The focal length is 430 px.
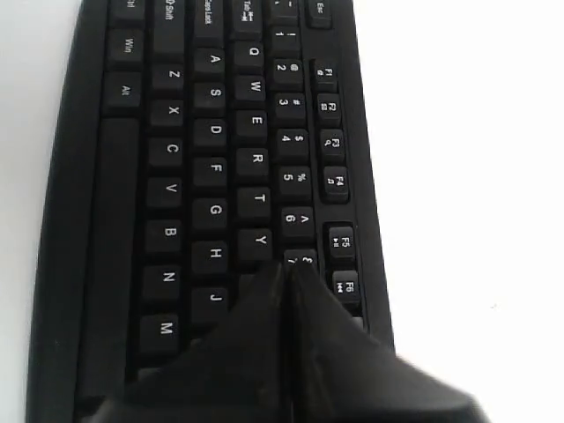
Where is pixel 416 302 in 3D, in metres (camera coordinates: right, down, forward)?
(0.065, 0.052, 0.209)

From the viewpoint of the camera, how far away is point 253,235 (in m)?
0.184

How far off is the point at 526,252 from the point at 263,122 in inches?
5.97

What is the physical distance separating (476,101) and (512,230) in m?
0.076

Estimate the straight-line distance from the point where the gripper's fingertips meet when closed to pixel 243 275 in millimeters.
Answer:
60

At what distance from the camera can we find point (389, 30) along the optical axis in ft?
0.840

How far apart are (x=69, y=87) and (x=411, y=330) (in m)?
0.195

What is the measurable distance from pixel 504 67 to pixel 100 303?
0.252 metres

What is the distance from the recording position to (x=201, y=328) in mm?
171

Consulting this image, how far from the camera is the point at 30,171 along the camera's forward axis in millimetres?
199

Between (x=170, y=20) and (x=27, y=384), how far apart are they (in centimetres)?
16.8

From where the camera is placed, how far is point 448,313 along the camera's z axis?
0.690 feet

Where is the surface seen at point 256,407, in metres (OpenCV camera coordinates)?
(-0.003, 0.025, 0.051)

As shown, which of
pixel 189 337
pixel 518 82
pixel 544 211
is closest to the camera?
pixel 189 337

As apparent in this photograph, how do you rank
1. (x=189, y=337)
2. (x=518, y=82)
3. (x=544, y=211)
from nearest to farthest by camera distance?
(x=189, y=337), (x=544, y=211), (x=518, y=82)

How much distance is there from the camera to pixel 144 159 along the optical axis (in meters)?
0.191

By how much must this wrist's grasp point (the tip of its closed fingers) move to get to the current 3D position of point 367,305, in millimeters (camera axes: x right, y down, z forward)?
(35, 14, 64)

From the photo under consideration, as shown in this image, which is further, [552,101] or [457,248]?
[552,101]

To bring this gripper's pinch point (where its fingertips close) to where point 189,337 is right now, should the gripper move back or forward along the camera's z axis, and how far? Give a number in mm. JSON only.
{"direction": "forward", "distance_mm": 50}

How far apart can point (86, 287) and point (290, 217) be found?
8.6 cm

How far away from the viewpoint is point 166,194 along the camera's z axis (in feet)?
0.609

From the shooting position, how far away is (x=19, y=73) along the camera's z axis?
212mm

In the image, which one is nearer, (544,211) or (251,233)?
(251,233)

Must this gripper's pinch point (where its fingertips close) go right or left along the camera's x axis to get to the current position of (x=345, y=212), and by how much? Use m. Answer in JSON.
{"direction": "right", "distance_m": 0.028}

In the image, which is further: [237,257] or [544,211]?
[544,211]

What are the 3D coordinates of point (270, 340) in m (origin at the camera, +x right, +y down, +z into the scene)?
(-0.002, 0.025, 0.075)

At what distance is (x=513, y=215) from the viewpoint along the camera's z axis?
233mm
